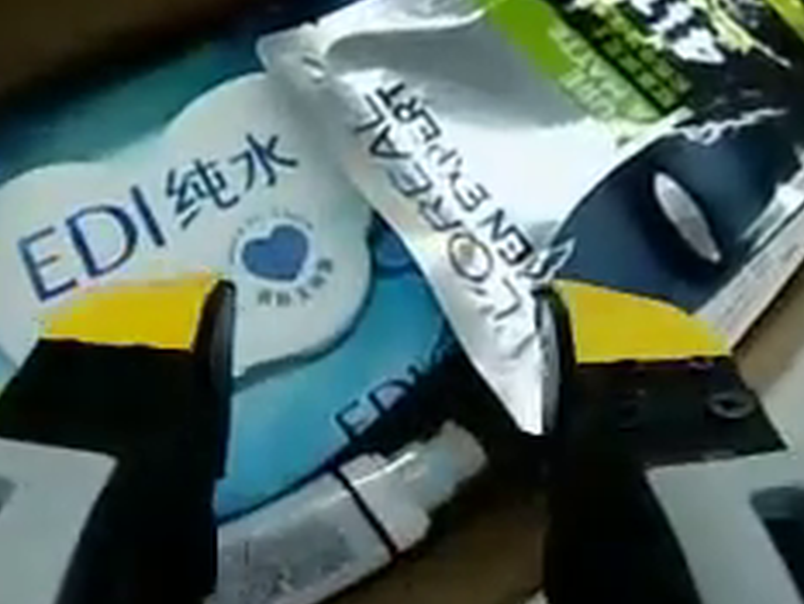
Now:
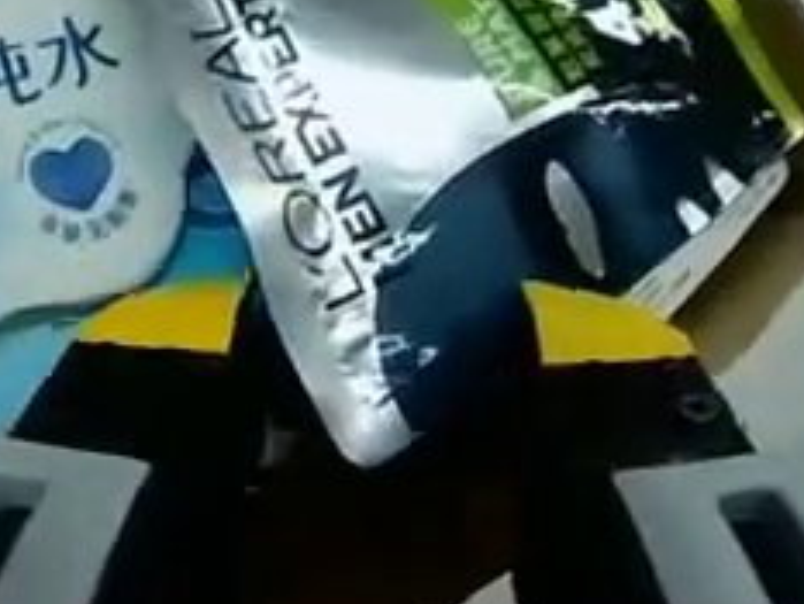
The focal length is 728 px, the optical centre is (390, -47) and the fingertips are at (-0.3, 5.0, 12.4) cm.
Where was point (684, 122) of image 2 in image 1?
[771, 119]
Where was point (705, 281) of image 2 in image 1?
out of view
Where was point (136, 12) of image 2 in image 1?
[304, 120]
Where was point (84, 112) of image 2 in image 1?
[277, 205]
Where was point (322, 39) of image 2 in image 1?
[457, 113]
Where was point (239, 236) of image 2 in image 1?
[420, 279]
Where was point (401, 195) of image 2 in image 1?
[540, 223]
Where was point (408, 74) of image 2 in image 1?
[530, 128]
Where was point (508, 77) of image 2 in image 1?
[612, 114]
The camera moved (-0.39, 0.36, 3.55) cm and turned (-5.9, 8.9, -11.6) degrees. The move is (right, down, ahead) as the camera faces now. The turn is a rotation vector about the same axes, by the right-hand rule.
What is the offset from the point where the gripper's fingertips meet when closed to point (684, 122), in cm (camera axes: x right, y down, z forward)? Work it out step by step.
Match in image 1: (771, 119)
Lens distortion: too large to triangulate
Depth by eye ≈ 16.7 cm
Right of the camera ≈ 7.3 cm
Down from the camera ≈ 4.2 cm
Offset = (right, down, depth) - fingertips = (7.3, 4.2, 16.7) - (-0.3, 5.0, 12.4) = (7.6, -0.8, 4.3) cm
Between the fingers? no
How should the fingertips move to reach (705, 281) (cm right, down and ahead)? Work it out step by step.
Match in image 1: out of view, so can't triangulate
Depth by eye ≈ 15.4 cm
Right of the camera ≈ 7.7 cm
Down from the camera ≈ 8.0 cm
Offset = (right, down, depth) - fingertips = (7.7, 8.0, 15.4) - (-0.3, 5.0, 12.4) = (8.0, 3.0, 3.0) cm
Between the fingers? no
